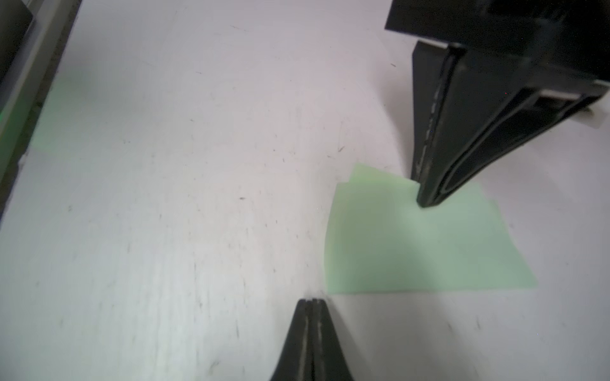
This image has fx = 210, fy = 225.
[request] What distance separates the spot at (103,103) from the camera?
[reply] 13.4 centimeters or so.
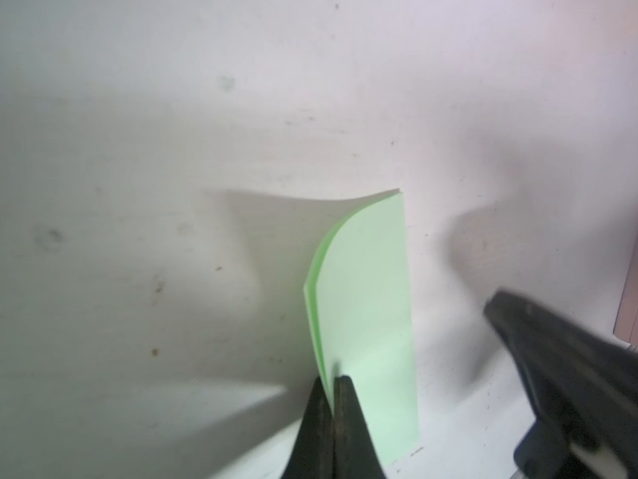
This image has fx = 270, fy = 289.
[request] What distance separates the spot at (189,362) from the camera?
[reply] 7.4 centimeters or so.
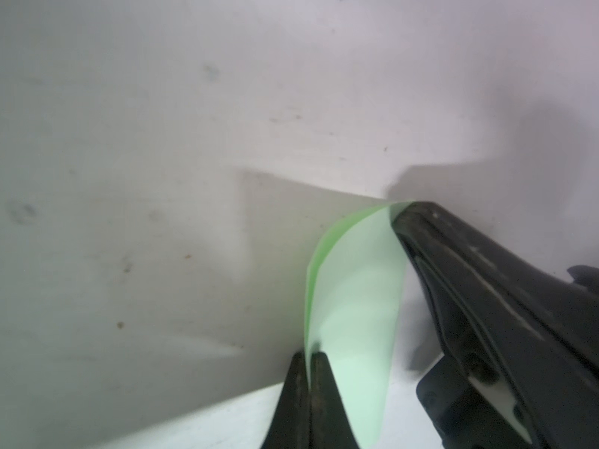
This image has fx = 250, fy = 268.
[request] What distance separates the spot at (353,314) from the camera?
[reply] 9.8 centimeters or so.
